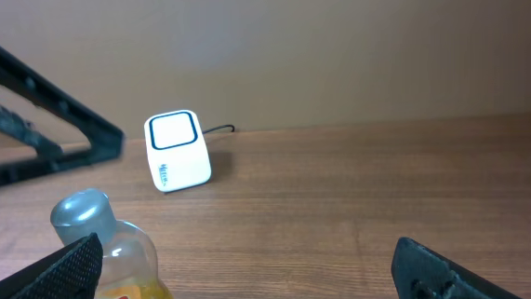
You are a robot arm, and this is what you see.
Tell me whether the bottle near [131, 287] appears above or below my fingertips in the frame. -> Below
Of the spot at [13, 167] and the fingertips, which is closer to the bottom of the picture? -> The fingertips
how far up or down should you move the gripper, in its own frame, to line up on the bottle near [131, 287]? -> Down: 61mm
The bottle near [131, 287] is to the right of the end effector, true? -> No
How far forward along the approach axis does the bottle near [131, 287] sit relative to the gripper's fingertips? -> About 36mm
